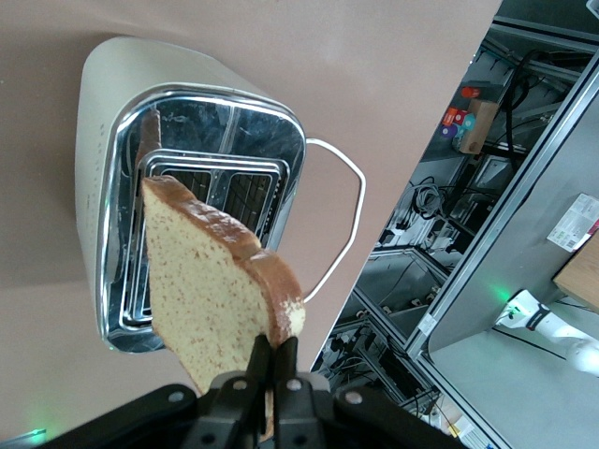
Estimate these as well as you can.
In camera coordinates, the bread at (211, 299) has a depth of 174 millimeters.
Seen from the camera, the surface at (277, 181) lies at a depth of 302 millimeters.
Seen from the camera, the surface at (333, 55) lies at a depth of 471 millimeters.
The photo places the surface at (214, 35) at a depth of 382 millimeters.
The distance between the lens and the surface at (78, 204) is 360 millimeters.
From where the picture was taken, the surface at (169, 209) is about 184 millimeters away.
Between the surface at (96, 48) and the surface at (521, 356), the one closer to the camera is the surface at (96, 48).
